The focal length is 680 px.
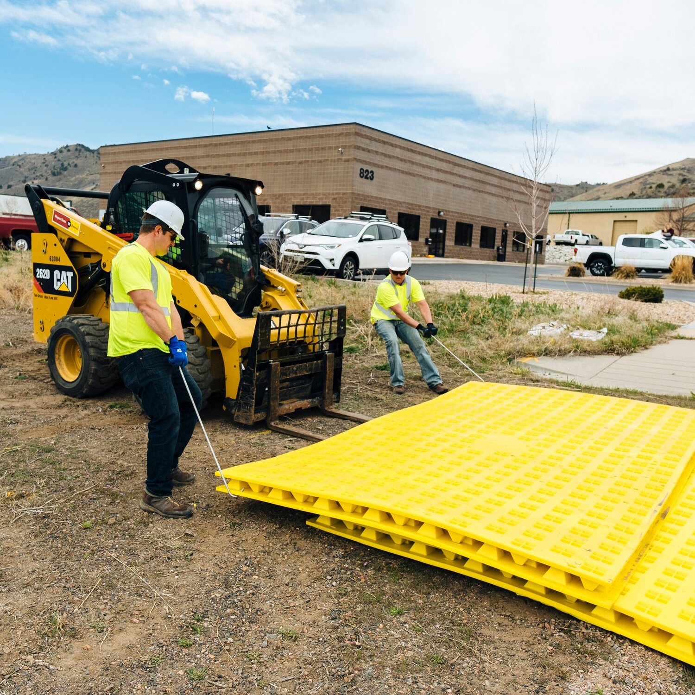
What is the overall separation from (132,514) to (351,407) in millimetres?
3317

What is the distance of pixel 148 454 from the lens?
4.25m

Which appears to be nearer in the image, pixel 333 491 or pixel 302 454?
pixel 333 491

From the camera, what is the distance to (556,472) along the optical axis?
4559mm

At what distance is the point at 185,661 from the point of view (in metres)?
2.92

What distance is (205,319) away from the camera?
5.95m

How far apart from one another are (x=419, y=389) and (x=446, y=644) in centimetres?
520

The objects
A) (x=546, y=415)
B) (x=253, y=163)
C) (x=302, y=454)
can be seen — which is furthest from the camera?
(x=253, y=163)

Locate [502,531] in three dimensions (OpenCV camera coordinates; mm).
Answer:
(807, 956, 3549)

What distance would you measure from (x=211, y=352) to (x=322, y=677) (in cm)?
393

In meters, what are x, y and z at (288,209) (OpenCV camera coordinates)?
(-3.02, -7.07, 34.84)

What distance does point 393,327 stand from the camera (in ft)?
26.1

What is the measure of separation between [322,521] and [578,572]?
156 centimetres

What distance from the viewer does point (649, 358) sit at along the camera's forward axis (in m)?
10.0

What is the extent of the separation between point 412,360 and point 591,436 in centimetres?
447

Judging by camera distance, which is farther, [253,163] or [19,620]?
[253,163]

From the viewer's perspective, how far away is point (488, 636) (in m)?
3.15

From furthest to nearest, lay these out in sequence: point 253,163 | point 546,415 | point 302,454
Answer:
point 253,163
point 546,415
point 302,454

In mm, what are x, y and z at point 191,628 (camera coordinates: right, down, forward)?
(-722, 1301, 3156)

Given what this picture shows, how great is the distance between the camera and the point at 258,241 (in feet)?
23.0

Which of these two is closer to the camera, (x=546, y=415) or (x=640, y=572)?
(x=640, y=572)

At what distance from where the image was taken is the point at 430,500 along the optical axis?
3.96 meters

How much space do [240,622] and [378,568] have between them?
34.3 inches
